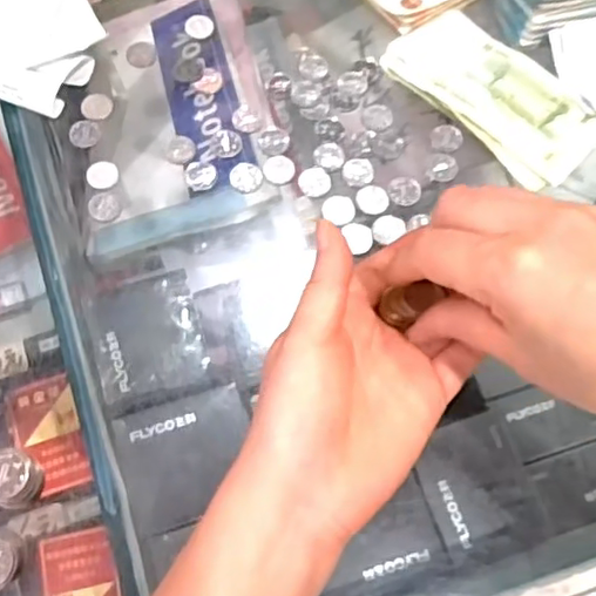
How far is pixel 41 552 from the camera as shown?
19.08 inches

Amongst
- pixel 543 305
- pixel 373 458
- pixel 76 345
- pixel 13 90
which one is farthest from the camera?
pixel 13 90

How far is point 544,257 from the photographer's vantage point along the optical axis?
0.248 meters

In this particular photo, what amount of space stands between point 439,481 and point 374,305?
135 mm

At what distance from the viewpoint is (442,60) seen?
0.439m

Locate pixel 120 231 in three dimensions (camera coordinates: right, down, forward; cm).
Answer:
(-13.6, -5.0, 53.5)

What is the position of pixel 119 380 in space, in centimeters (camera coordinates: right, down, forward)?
(-10.4, 4.8, 40.5)

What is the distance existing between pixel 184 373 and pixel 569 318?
0.232 m

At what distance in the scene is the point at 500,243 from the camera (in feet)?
0.848

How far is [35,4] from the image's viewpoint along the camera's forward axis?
0.440 meters

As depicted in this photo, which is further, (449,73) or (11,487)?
(449,73)

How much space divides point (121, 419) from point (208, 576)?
0.154 m

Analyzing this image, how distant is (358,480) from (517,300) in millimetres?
95

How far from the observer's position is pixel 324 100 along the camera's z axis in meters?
0.428

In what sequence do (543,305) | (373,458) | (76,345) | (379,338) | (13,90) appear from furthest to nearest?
(13,90), (76,345), (379,338), (373,458), (543,305)

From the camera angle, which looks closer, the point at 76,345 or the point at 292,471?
the point at 292,471

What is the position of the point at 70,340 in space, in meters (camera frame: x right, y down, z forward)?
(-0.119, 0.022, 0.364)

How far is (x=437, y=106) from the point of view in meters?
0.430

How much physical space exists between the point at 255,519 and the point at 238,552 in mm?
14

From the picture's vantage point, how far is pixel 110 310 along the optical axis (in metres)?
0.425

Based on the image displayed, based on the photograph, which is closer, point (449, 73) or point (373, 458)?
point (373, 458)

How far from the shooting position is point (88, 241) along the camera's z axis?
53.3cm

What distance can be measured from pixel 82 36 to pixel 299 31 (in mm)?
335
